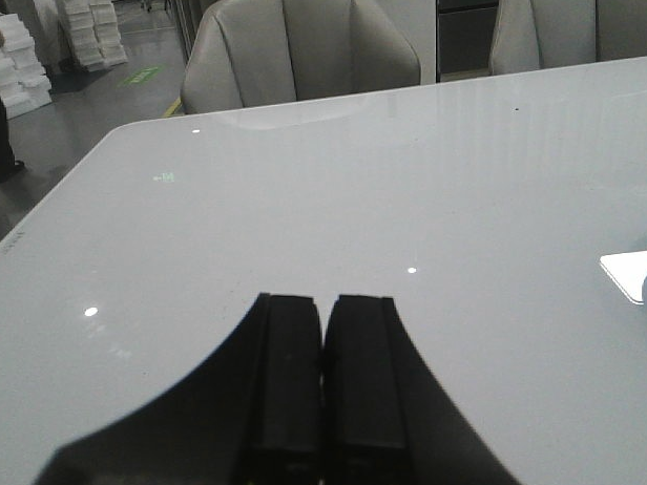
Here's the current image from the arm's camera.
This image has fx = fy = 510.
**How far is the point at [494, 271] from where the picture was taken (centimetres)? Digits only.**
40.2

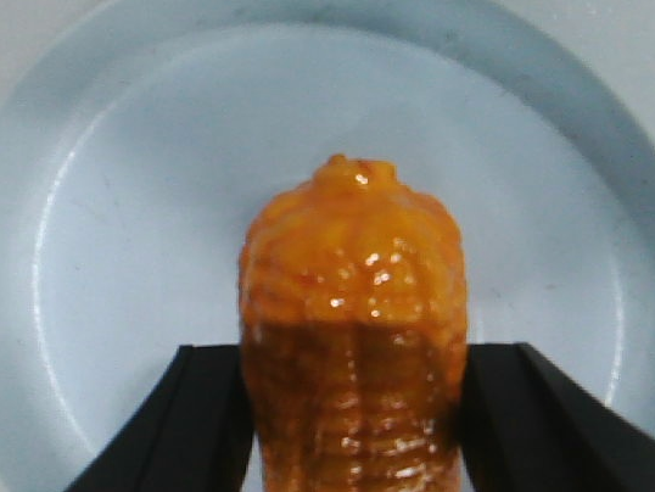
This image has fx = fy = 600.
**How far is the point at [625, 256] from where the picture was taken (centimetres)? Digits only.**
14.0

